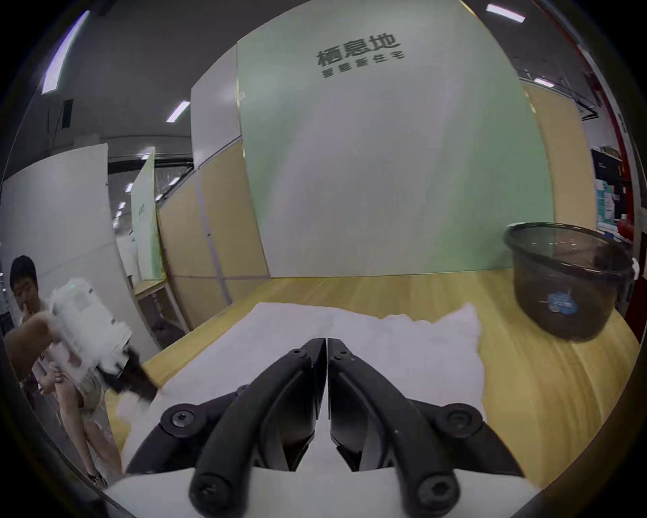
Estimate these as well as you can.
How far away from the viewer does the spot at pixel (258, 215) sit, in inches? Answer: roughly 30.0 inches
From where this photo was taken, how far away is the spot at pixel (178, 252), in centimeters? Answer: roughly 123.2 centimeters
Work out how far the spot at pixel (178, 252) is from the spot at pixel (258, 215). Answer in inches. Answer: roughly 39.3 inches
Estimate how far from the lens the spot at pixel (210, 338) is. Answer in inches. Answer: roughly 17.2 inches
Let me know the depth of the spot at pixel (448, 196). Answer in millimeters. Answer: roughly 461 millimeters
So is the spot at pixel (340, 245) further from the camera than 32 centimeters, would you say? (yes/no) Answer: yes
